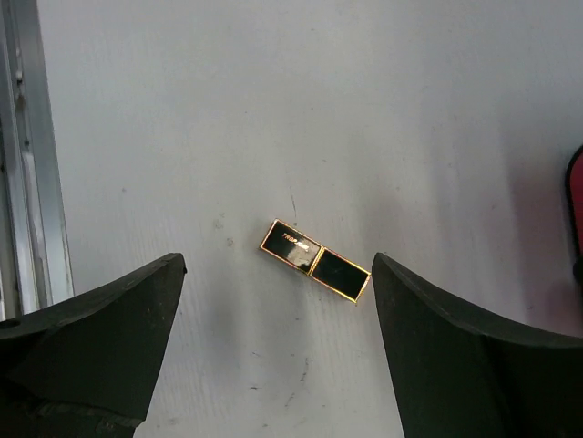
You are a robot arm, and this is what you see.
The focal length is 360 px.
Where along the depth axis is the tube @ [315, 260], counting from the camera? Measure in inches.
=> 9 inches
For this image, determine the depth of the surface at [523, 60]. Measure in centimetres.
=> 30 centimetres
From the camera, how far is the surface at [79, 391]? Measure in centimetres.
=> 8 centimetres
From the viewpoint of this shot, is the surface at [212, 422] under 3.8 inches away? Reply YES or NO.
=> NO
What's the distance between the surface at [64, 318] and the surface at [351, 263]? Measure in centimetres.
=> 18 centimetres
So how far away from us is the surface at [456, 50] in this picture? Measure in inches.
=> 12 inches
